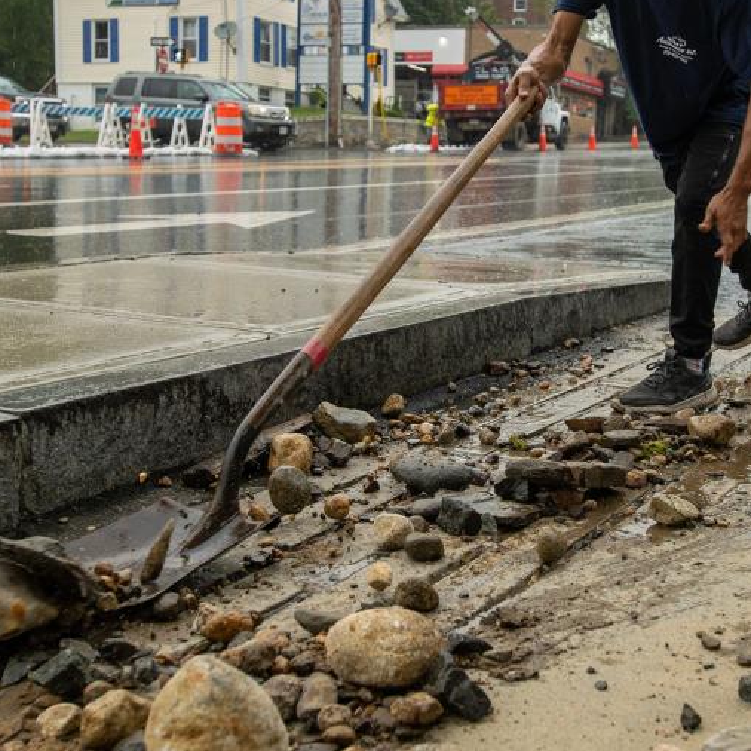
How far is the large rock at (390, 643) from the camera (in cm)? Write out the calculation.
Edge pixels: (323, 646), (443, 646)
Actual size ≈ 20.0 cm
Size in pixels = 443 − 323 = 120 px
Focal length ≈ 1240 px
Distance from the camera = focal length × actual size ÷ size in pixels = 1240 × 20.0 ÷ 120 = 206.7 cm
